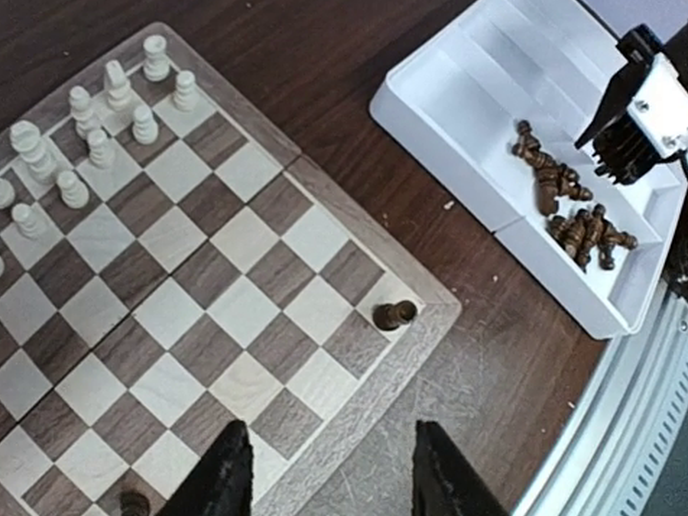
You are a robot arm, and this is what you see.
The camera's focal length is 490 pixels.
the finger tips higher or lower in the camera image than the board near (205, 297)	lower
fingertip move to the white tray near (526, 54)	right: 18.4 cm, up: 3.0 cm, forward: 38.5 cm
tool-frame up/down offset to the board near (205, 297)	down: 7.3 cm
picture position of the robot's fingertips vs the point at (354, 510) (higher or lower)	higher
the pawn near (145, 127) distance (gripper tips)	23.1 cm
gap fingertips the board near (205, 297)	18.0 cm
